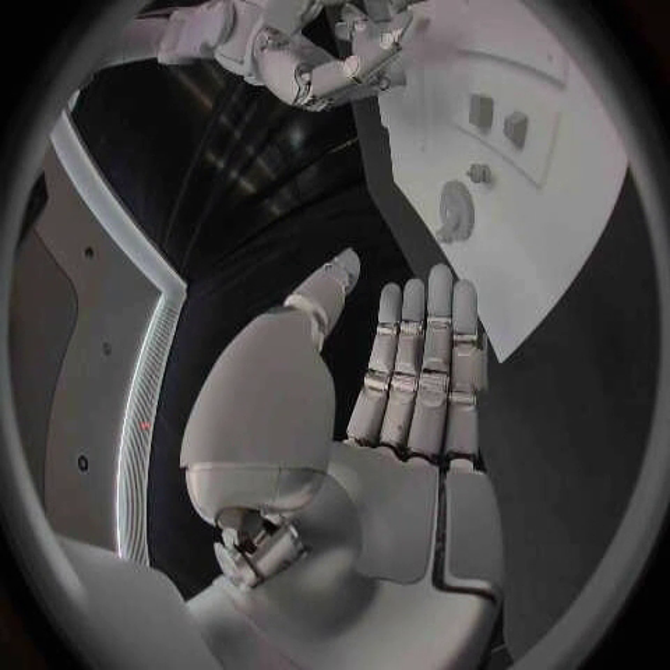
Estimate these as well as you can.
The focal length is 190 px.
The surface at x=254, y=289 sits 41.0 inches from the camera.
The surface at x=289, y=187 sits 40.6 inches from the camera.
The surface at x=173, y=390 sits 41.6 inches from the camera.
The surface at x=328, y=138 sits 32.5 inches from the camera.
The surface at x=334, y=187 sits 40.8 inches from the camera.
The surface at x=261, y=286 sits 40.4 inches from the camera.
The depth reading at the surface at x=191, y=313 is 50.4 inches.
